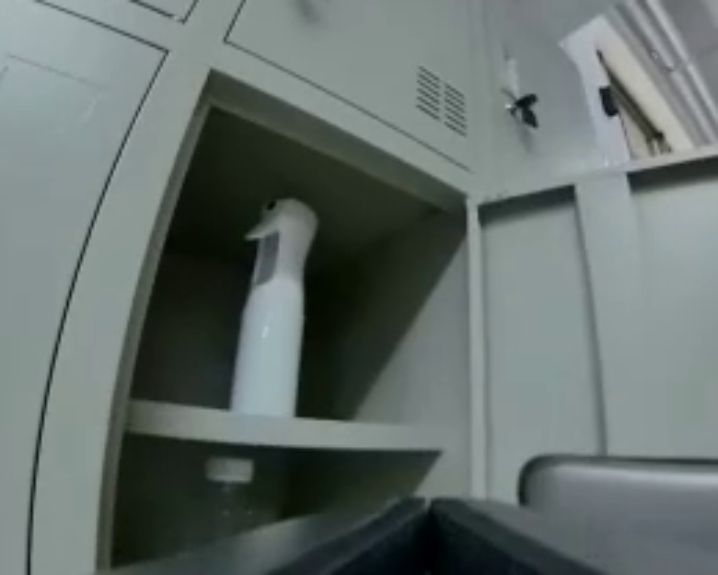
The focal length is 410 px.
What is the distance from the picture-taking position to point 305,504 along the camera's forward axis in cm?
50.9

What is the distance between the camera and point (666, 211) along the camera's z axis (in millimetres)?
272

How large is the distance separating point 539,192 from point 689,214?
4.87 inches

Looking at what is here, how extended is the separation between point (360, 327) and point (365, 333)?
0.64 inches

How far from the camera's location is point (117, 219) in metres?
0.206

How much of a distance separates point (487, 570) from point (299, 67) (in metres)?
0.330

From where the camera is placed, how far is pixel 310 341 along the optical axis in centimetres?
64.5

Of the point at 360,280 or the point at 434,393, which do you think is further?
the point at 360,280

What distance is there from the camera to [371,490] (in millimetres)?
418

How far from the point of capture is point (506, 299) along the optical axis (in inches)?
13.18

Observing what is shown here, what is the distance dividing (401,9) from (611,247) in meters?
0.330

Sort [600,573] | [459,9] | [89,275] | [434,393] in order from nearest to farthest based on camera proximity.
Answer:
[600,573], [89,275], [434,393], [459,9]

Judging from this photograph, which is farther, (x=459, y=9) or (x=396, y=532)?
(x=459, y=9)

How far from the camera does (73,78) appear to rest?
20.7cm

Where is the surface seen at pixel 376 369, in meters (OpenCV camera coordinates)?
(0.020, 0.094, 0.476)

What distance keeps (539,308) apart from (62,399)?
317 millimetres

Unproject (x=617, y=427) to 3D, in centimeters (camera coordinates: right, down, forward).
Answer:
(17.3, 9.6, 24.2)

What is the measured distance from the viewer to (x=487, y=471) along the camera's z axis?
29.0cm

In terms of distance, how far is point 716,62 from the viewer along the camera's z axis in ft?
10.692

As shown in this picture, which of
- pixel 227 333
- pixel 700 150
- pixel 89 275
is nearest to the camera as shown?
pixel 89 275

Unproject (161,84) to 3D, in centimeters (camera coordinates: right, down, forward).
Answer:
(-12.4, -12.5, 23.7)

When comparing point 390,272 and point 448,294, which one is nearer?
point 448,294

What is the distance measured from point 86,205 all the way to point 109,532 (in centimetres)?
16.3
